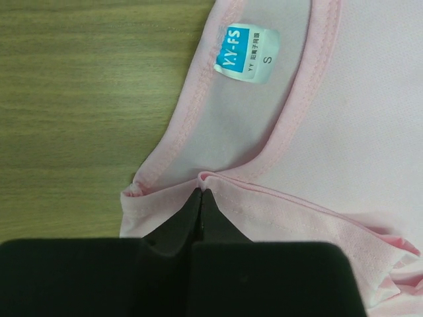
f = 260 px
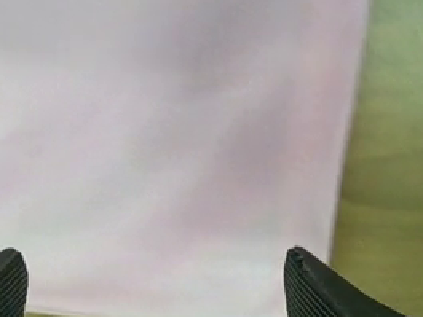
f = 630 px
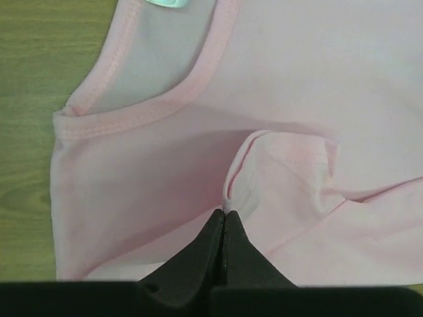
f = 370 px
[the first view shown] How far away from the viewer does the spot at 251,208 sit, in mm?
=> I'd say 157mm.
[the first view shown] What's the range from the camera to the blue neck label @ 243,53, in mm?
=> The depth is 125mm.
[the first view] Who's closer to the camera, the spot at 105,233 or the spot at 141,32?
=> The spot at 141,32 is in front.
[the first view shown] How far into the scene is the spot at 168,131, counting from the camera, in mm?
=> I'd say 143mm.
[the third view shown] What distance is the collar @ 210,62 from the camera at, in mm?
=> It's roughly 236mm from the lens.
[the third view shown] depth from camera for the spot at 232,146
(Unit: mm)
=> About 244mm.
